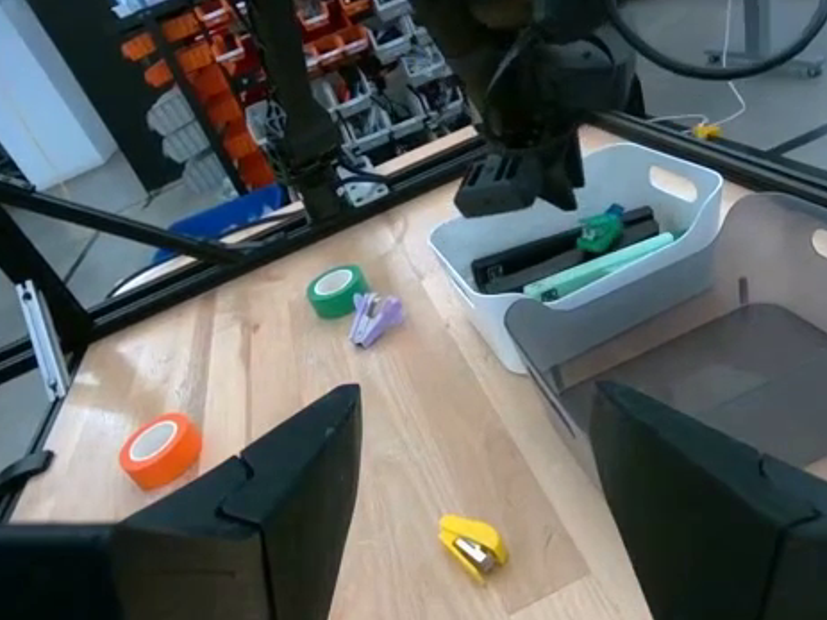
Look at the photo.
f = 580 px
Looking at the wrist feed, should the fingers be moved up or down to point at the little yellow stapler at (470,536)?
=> Down.
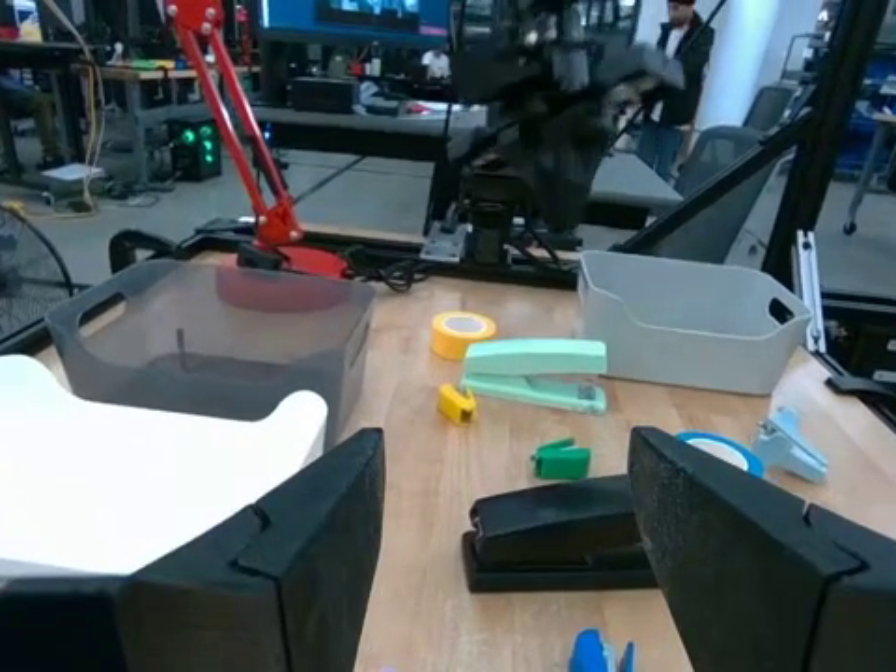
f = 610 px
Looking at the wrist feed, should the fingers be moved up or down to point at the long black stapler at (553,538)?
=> Down.
